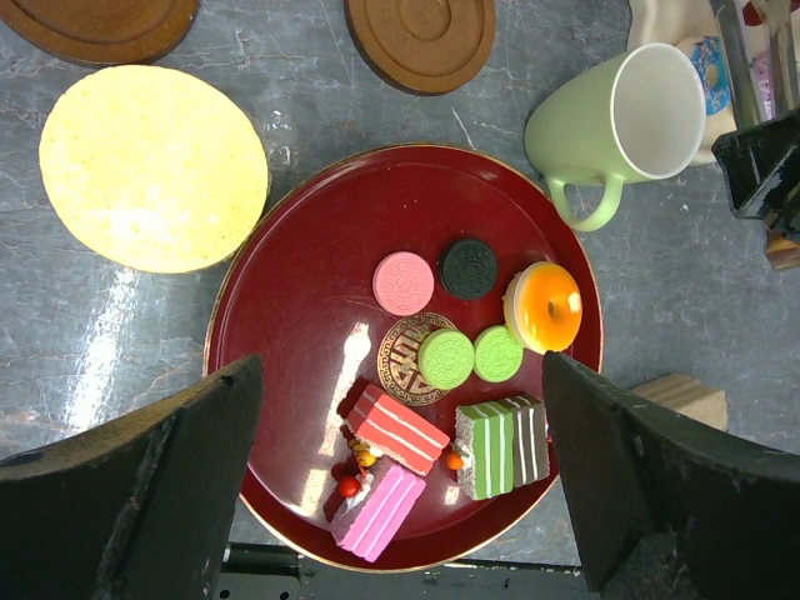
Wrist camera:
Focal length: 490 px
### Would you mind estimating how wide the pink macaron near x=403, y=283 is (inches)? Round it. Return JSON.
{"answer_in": 2}

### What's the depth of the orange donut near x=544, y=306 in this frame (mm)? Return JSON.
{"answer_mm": 362}

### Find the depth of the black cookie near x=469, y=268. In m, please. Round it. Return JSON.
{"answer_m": 0.36}

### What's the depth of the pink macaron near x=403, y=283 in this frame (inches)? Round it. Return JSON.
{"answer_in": 14}

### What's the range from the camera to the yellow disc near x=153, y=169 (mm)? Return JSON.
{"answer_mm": 250}

